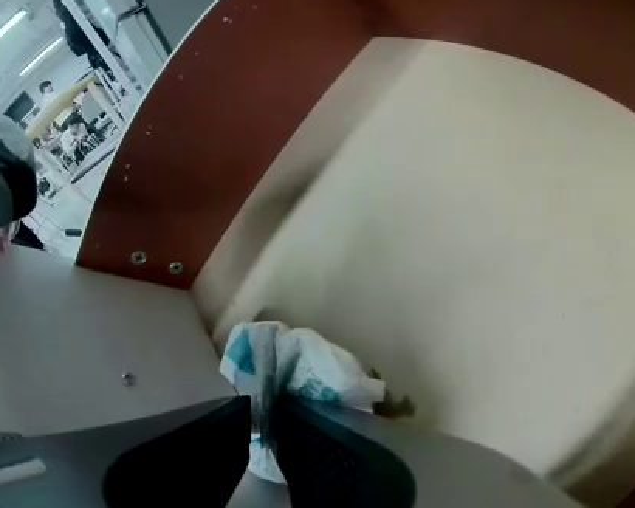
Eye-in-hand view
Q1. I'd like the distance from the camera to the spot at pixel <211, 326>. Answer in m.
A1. 0.166 metres.

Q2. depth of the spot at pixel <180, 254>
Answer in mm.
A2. 166 millimetres.

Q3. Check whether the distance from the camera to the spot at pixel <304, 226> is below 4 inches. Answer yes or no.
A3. No.

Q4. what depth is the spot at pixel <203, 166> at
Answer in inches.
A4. 5.7 inches.

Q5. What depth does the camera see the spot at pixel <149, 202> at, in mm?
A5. 131 millimetres.

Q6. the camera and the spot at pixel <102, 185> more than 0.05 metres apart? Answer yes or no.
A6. Yes.

